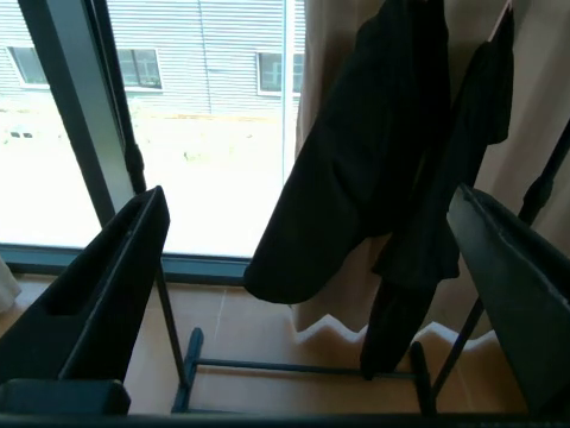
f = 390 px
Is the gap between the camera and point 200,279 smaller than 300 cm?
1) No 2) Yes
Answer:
2
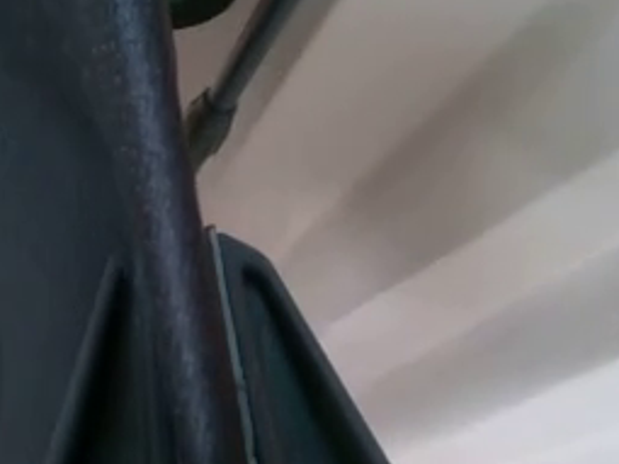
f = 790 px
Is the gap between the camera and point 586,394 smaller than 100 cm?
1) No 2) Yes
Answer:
2
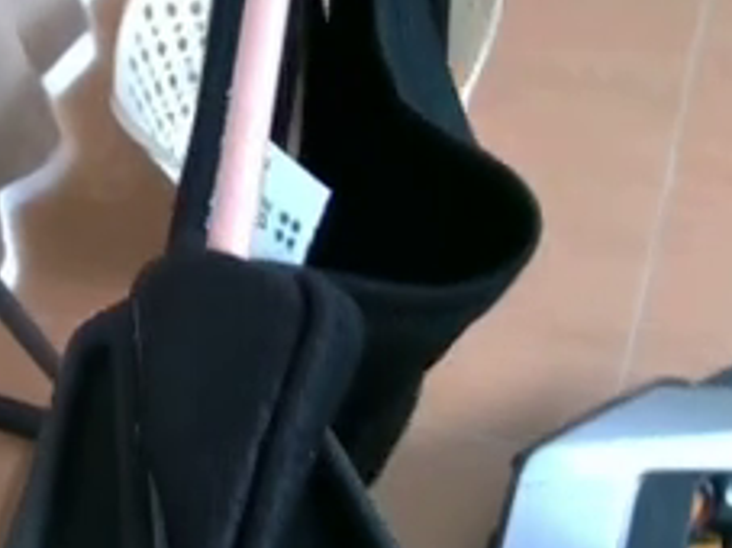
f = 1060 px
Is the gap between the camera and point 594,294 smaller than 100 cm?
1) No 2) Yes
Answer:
1
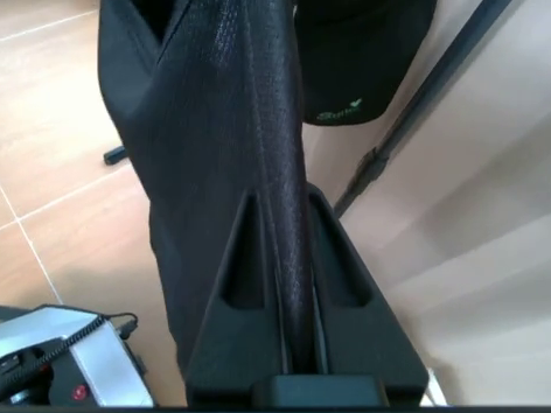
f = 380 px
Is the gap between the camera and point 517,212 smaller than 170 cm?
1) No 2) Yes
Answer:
2
